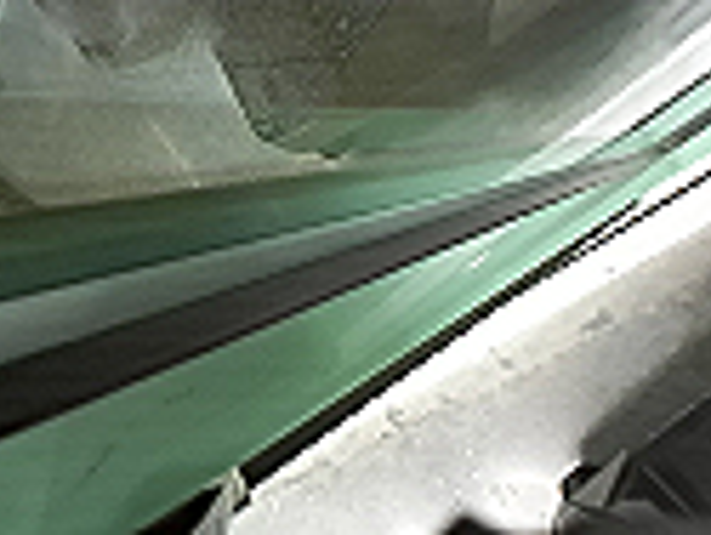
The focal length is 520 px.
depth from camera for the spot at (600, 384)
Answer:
38.8 in
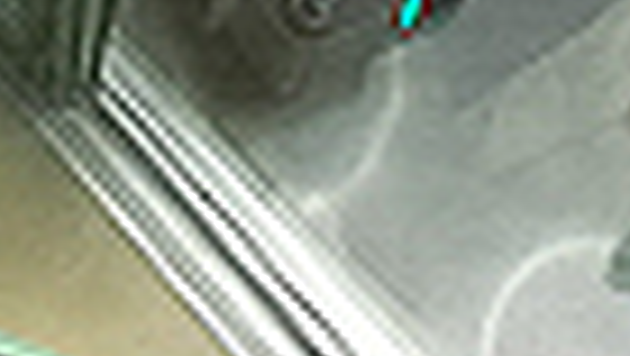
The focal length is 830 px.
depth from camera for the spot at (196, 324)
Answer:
42.6 in
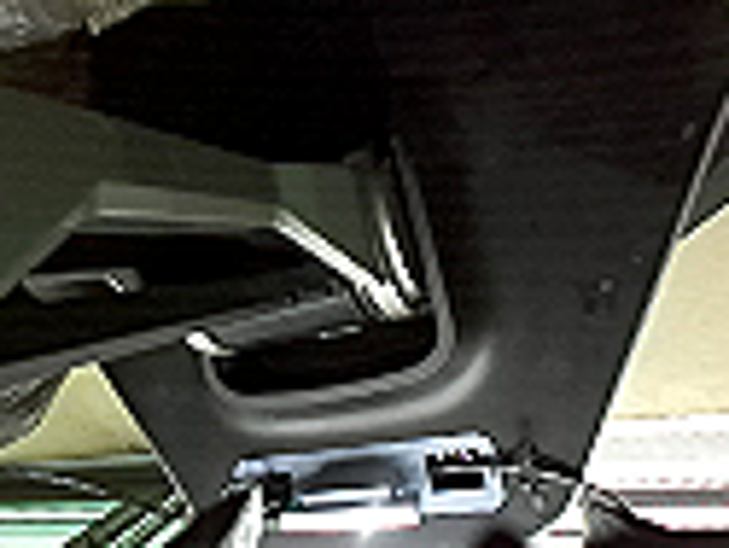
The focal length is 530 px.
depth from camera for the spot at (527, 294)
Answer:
15.0 in
